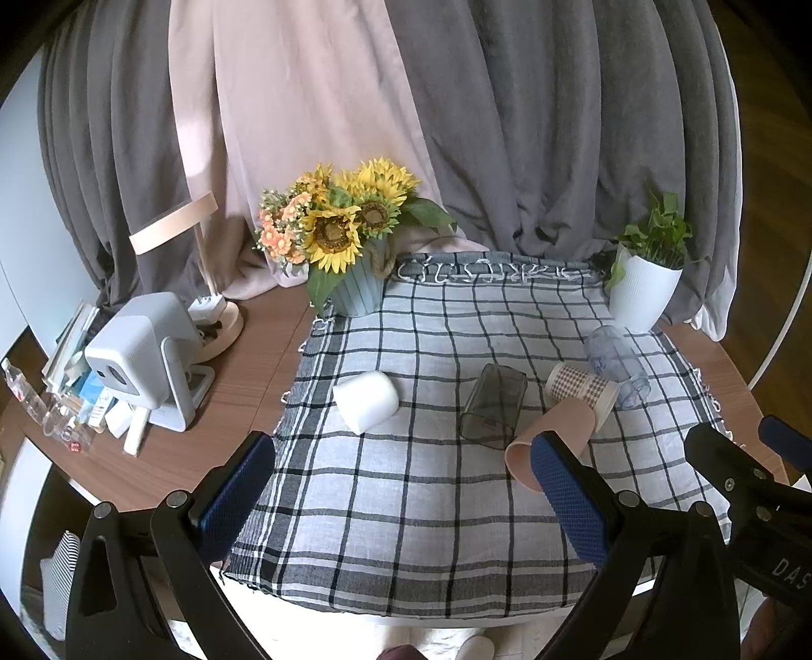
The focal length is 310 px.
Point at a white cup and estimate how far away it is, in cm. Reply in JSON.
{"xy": [367, 401], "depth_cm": 36.9}
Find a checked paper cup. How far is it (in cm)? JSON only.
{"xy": [584, 389], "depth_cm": 34.4}
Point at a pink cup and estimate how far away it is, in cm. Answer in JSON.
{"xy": [568, 422], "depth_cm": 30.7}
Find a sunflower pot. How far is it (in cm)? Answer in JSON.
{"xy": [356, 292], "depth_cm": 54.3}
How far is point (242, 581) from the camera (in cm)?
24.0
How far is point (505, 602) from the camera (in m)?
0.22
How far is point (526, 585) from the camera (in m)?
0.23
